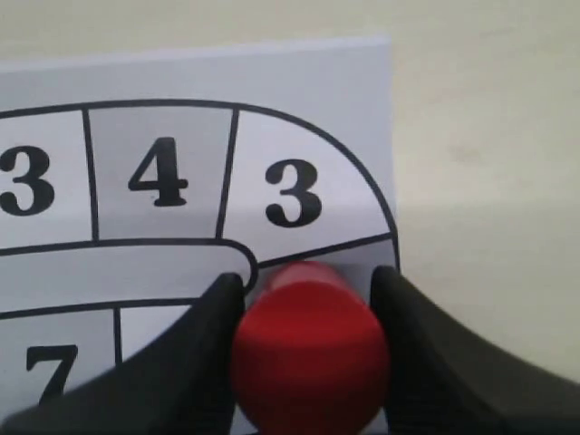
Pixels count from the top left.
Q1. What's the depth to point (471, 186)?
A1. roughly 14.8 centimeters

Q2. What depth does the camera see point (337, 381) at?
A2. roughly 9.0 centimeters

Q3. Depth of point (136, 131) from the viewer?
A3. roughly 15.1 centimeters

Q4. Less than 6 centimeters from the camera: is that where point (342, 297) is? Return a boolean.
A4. false

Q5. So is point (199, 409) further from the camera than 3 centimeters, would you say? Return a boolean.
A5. true

